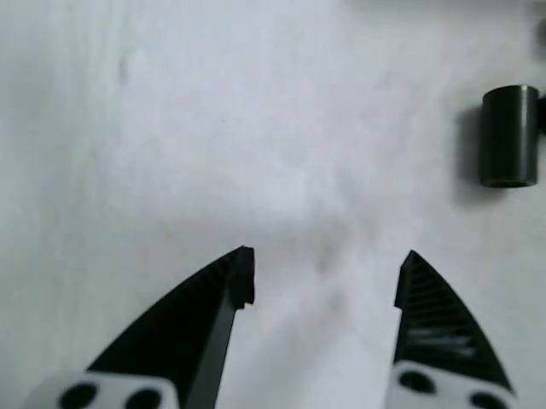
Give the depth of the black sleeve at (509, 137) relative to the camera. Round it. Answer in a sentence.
That's 14 cm.
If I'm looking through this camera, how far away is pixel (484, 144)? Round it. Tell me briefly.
Somewhere near 14 cm.
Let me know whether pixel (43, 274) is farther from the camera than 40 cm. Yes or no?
No
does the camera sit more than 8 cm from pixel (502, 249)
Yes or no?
Yes
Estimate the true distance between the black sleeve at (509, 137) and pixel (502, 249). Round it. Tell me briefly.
Estimated: 4 cm.
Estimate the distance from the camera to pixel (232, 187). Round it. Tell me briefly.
Maybe 16 cm.
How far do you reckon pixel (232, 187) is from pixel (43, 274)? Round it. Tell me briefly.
Around 8 cm, point to point.
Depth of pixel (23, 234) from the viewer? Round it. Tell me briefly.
16 cm, roughly.
